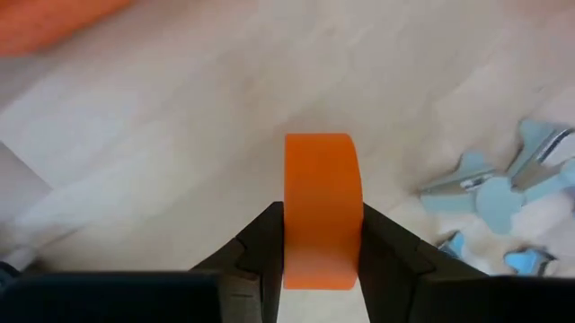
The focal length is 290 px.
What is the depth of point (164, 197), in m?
0.178
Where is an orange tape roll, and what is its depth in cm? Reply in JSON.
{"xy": [322, 189], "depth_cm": 9.0}
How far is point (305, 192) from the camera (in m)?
0.089
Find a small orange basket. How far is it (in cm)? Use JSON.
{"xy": [39, 21], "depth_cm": 12.2}
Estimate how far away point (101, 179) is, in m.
0.169
